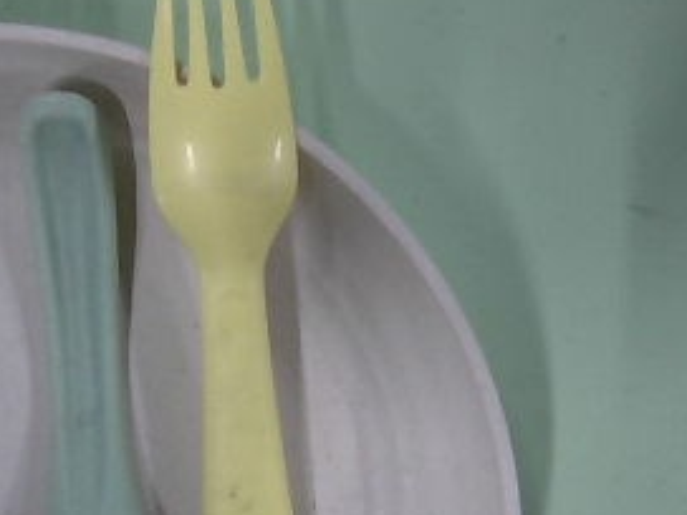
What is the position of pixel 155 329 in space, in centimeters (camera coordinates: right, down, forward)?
(-3.8, 1.4, 23.3)

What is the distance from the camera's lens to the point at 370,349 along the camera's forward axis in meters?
0.234

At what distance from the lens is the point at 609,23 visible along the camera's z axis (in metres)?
0.238

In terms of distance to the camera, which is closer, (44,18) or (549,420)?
(44,18)

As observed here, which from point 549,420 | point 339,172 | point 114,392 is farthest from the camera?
point 549,420

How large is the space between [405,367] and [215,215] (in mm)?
52

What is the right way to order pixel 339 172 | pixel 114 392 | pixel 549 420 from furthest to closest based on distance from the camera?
pixel 549 420 > pixel 114 392 > pixel 339 172

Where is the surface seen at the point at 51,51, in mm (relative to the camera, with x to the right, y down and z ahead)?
(-51, -36, 203)

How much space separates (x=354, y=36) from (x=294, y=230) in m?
0.041

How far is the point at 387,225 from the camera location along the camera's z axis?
0.684 feet

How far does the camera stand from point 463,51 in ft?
0.773

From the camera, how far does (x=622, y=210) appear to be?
0.245m

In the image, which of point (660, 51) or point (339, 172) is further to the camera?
point (660, 51)

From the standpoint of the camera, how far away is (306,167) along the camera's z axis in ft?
0.695

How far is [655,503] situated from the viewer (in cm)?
25.5

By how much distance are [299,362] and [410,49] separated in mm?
66

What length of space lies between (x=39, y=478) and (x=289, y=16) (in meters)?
0.106

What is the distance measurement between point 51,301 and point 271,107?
60mm

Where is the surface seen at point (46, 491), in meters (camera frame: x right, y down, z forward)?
(-0.060, 0.048, 0.234)

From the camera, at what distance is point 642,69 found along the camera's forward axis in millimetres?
241

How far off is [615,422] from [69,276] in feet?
0.384

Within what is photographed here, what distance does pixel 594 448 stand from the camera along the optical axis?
9.92 inches

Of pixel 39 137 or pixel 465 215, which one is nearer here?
pixel 39 137
